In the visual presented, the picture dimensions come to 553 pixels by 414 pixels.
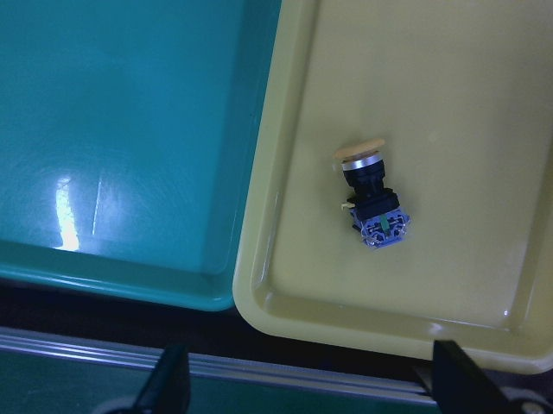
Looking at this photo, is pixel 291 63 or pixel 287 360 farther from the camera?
pixel 287 360

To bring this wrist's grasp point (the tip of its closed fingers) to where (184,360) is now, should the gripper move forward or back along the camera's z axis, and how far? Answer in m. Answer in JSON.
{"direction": "back", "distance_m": 0.022}

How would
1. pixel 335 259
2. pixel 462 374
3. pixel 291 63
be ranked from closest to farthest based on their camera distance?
1. pixel 462 374
2. pixel 291 63
3. pixel 335 259

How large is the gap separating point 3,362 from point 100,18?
9.42 inches

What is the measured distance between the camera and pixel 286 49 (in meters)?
0.269

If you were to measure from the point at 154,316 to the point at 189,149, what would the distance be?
13.3cm

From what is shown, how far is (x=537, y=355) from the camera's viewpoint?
29.8cm

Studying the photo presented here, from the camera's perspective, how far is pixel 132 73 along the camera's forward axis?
29.3cm

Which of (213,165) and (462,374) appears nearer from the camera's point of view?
(462,374)

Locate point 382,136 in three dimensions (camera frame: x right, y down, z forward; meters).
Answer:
(0.079, -0.053, 0.304)

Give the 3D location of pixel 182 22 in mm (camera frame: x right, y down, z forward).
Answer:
(-69, -134, 291)

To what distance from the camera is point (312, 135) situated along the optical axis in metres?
0.302

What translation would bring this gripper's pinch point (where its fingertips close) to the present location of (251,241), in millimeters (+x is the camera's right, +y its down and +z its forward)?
(-30, -34, 120)

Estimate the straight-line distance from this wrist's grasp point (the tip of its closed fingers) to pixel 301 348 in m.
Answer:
0.161

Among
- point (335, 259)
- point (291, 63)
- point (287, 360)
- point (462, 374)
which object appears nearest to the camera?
point (462, 374)

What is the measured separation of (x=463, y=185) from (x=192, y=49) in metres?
0.229

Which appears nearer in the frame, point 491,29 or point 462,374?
point 462,374

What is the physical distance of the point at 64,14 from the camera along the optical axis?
0.943ft

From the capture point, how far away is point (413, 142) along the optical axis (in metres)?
0.305

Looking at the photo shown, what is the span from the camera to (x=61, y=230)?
0.302m

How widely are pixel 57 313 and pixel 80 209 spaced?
8.0 centimetres

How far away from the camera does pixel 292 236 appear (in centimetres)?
30.9

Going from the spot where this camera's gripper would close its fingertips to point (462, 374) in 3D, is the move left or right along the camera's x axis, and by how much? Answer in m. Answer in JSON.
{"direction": "right", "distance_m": 0.043}

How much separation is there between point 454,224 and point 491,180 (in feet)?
0.145

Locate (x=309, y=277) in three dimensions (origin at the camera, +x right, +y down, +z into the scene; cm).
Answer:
(2.4, 5.5, 31.3)

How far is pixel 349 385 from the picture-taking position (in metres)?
0.261

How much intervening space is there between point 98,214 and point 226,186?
9.9 cm
